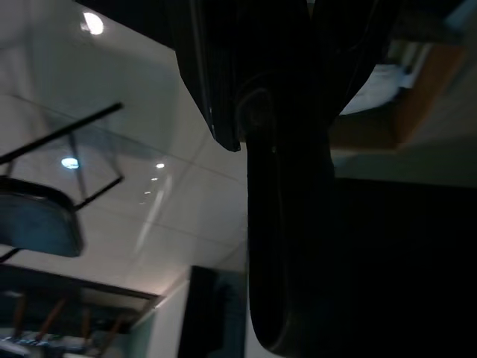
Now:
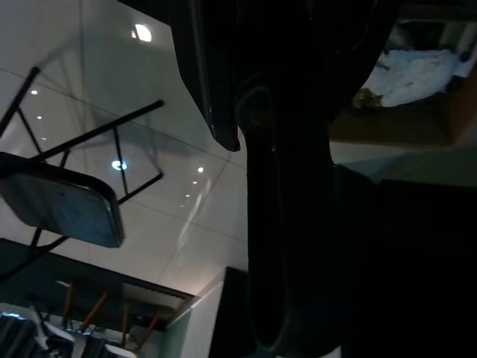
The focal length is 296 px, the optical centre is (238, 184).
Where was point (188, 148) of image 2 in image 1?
[149, 150]
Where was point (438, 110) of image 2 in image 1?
[386, 115]
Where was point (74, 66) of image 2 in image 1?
[20, 66]
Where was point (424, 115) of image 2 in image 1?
[374, 120]
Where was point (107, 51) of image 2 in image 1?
[59, 51]
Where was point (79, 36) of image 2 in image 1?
[25, 34]
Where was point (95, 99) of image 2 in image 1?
[45, 101]
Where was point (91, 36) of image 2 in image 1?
[39, 34]
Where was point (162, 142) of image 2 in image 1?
[122, 145]
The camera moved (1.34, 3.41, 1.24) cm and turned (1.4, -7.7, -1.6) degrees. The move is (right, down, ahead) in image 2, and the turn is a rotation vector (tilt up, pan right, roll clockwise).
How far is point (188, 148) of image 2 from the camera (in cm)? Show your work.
Same point in image 1: (149, 150)
Lens distortion: small
With the camera's turn undone = (149, 150) rotated by (-1.4, 7.7, 1.6) degrees = (192, 156)
Shift in y = 156 - 148 = 8 px, too small to triangulate
Depth by eye ≈ 114.5 cm
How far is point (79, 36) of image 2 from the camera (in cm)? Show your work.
Same point in image 1: (25, 34)
Lens distortion: small
With the camera's turn undone = (25, 34) rotated by (-1.4, 7.7, 1.6) degrees = (86, 50)
Shift in y = 50 - 36 = 14 px
Pixels from centre = 50 - 184 = -134 px
Depth = (focal length · move down - pixels from centre · move ahead) / shift = (296 · 3.41 - (-134) · 1.24) / 14 = (1009.36 - (-166.16)) / 14 = 1175.52 / 14 = 84.0 cm
